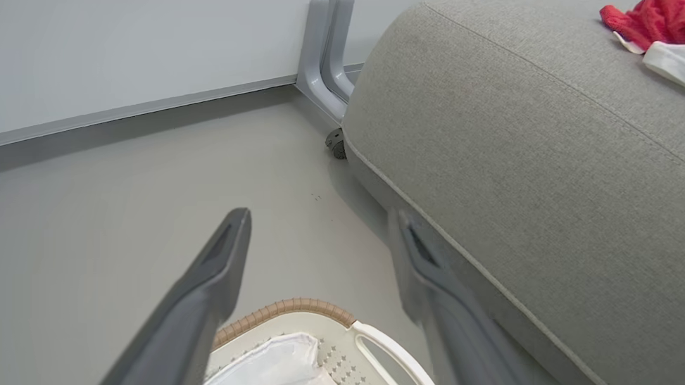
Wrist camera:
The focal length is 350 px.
Estimate the real-world distance between the point at (x=643, y=209) and the basket located at (x=351, y=374).
Answer:
Straight line: 29.8 centimetres.
Give the 3D distance separating the seat located at (x=562, y=169) and the point at (x=11, y=19).
Answer:
Approximately 60.8 centimetres.
is the seat located at (x=562, y=169) closer than 10 centimetres to the camera
Answer:
No.
In this picture, how far from the camera is the basket located at (x=351, y=374)?
Answer:
32.9 centimetres, roughly.
What's the range from the camera to the point at (x=507, y=139)?
Answer:
Estimated at 36.9 centimetres.
How far is the point at (x=11, y=19) from me, looking through this camera?
Answer:
34.6 centimetres, roughly.
19 centimetres — is the point at (x=614, y=42) closer than that to the camera?
Answer:
No.
